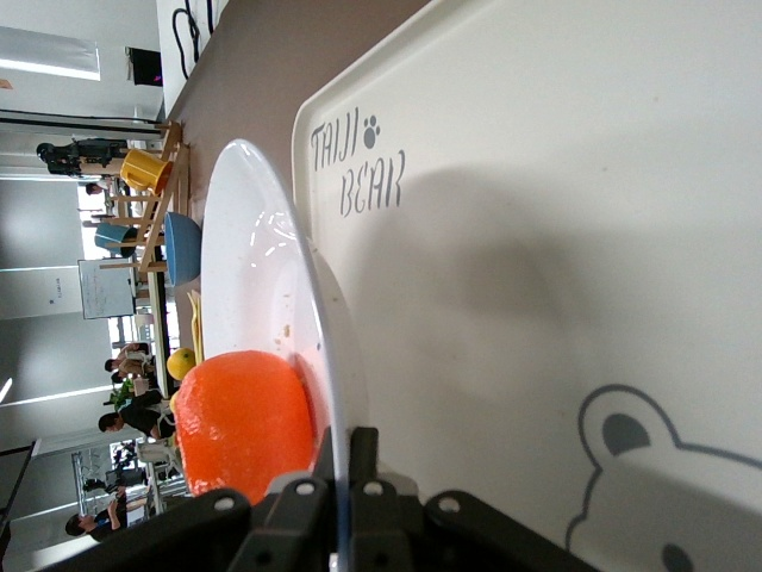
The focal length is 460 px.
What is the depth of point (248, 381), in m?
0.20
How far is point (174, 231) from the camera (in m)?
0.76
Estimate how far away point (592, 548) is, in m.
0.16
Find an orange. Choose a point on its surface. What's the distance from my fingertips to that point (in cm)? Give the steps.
Where the fingertips would meet: pixel (353, 455), depth ≈ 16.4 cm
Orange: pixel (242, 410), depth ≈ 19.3 cm
Forward = object depth − fingertip depth = 19.3 − 16.4 = 2.9 cm
Right of the fingertips ≈ -4.9 cm
Down from the fingertips ≈ -0.8 cm
Total distance = √(forward² + right² + down²) = √(2.9² + (-4.9)² + (-0.8)²) = 5.7 cm
